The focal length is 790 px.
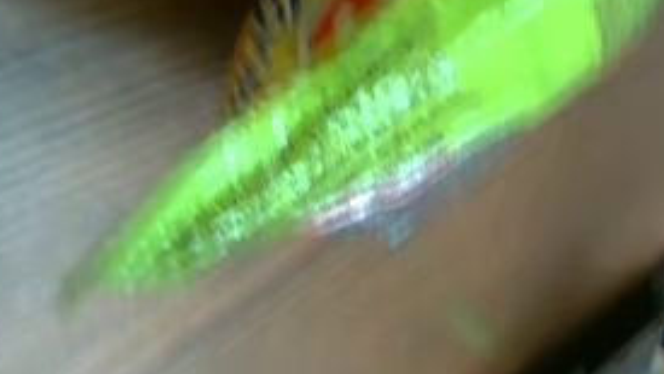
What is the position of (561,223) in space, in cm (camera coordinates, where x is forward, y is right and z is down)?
(35.6, 10.5, 1.7)

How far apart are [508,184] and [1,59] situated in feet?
0.673

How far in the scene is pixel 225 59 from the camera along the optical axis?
18.4cm

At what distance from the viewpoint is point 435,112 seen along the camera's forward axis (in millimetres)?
127

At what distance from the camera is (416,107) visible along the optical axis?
0.405 ft

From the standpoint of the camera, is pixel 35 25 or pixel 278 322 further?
pixel 278 322

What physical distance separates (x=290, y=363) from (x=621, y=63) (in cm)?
17.5

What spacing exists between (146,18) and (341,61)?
0.062 m

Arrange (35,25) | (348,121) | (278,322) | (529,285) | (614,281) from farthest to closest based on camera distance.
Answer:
1. (614,281)
2. (529,285)
3. (278,322)
4. (35,25)
5. (348,121)

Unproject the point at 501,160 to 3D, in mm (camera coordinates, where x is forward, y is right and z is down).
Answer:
(291, 63, -10)

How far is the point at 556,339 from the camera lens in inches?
17.19

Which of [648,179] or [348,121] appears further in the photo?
[648,179]

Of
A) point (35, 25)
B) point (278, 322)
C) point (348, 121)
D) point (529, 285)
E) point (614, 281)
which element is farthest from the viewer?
point (614, 281)

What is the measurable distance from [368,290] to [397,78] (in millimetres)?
172

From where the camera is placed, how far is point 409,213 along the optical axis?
0.272m

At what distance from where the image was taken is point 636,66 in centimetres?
31.9

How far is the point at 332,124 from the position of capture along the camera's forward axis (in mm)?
119

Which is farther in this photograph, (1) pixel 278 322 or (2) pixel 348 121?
(1) pixel 278 322

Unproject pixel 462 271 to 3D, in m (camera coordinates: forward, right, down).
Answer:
(0.320, 0.054, 0.034)

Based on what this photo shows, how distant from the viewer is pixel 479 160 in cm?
28.2

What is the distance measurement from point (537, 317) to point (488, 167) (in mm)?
143

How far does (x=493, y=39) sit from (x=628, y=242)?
13.37 inches

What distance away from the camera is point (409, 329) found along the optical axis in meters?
0.319
